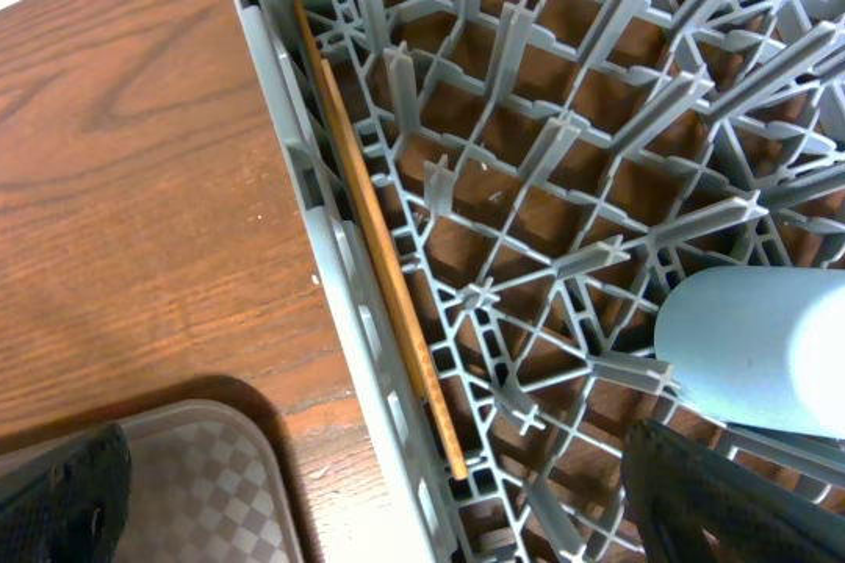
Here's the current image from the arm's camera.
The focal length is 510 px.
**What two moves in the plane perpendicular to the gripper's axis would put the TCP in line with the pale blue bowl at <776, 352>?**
Move the gripper 145 mm right and 26 mm down.

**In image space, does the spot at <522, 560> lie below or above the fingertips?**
In the picture, the spot at <522, 560> is below the fingertips.

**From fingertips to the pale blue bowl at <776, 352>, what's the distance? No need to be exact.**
Close to 167 mm.

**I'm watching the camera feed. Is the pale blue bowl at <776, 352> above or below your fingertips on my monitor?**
The pale blue bowl at <776, 352> appears above the fingertips in the camera image.

